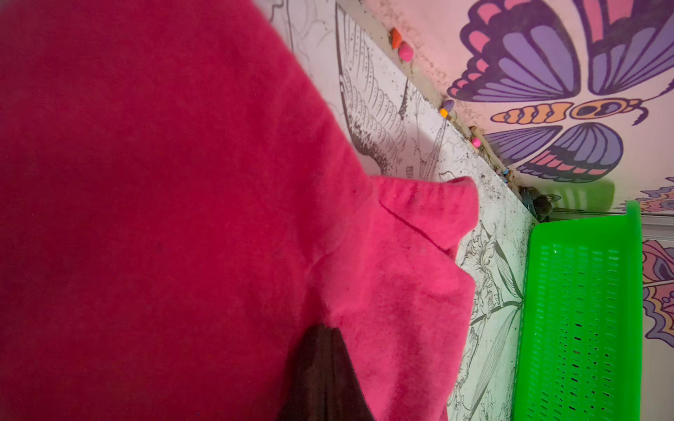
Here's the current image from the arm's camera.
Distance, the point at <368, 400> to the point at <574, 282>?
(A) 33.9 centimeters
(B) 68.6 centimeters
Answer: A
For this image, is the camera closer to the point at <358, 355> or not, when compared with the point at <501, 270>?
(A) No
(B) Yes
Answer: B
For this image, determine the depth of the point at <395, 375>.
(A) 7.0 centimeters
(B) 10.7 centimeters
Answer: B
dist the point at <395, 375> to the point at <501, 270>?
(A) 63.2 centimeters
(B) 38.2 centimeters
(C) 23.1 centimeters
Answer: C
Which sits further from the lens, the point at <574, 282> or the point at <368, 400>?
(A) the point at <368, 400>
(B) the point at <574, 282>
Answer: B
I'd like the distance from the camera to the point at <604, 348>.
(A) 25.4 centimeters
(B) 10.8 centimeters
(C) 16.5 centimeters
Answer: A
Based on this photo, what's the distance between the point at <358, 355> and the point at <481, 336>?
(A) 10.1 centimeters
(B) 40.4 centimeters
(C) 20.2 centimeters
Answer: C
